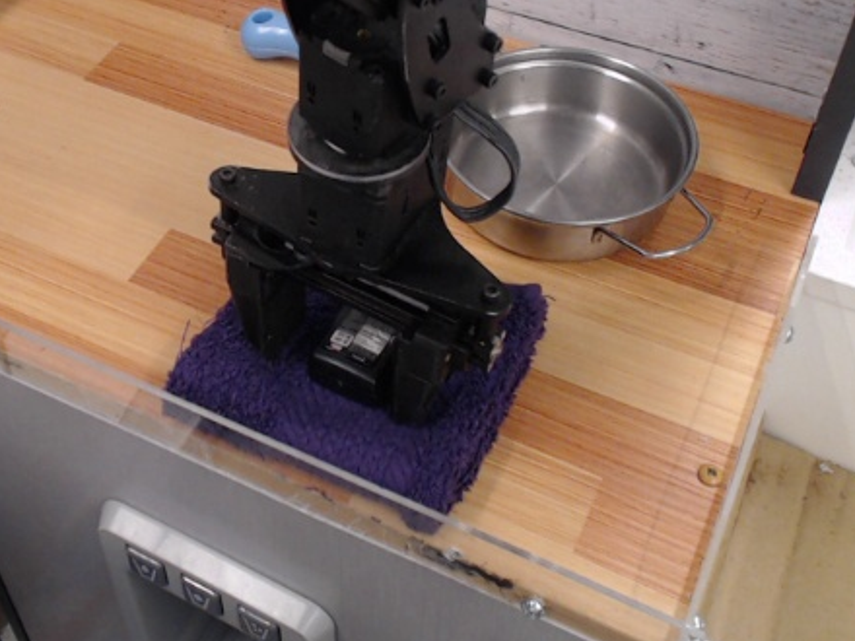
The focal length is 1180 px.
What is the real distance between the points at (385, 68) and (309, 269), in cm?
9.9
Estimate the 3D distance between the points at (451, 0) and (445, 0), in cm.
0.3
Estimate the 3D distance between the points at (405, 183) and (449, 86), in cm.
3.9
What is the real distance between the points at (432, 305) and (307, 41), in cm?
10.2
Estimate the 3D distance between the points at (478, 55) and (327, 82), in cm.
4.1
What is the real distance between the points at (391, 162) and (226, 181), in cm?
7.6
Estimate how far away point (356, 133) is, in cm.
31.1
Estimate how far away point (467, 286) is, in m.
0.345
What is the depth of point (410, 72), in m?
0.288
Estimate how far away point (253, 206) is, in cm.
36.7
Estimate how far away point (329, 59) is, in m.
0.302
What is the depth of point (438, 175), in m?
0.363
